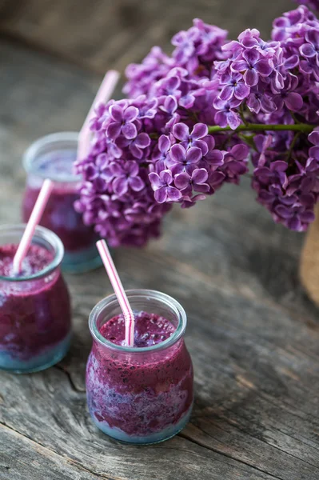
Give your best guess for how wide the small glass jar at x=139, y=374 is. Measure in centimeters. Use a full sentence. The small glass jar at x=139, y=374 has a width of 6.7 cm.
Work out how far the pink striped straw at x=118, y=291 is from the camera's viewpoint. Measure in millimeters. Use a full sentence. In camera coordinates, the pink striped straw at x=118, y=291 has a depth of 699 mm.
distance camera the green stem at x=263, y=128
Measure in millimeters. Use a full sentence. The distance between the lens and the green stem at x=263, y=128 is 697 mm.
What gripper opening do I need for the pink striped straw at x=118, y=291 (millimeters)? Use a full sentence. To grasp the pink striped straw at x=118, y=291, the gripper must open about 6 mm.
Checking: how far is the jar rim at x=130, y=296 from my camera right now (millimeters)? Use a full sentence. Seen from the camera, the jar rim at x=130, y=296 lies at a depth of 723 mm.
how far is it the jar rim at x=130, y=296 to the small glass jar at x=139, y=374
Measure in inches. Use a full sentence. The direct distance between the jar rim at x=130, y=296 and the small glass jar at x=139, y=374 works out to 2.6 in.
